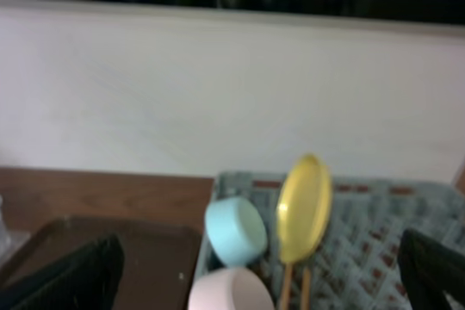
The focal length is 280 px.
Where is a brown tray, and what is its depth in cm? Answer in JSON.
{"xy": [160, 245], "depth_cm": 51.2}
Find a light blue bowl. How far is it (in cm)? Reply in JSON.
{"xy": [235, 227], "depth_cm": 41.1}
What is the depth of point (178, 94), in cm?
60.3
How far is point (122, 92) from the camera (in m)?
0.60
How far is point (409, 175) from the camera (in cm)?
70.5
